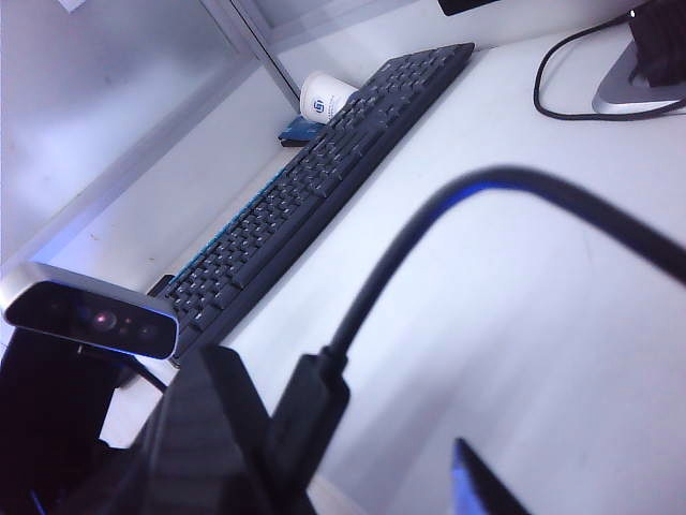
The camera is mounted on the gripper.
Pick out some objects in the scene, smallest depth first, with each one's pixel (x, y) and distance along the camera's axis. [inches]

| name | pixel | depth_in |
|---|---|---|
| black keyboard | [226, 279] | 17.6 |
| white paper cup | [323, 96] | 27.7 |

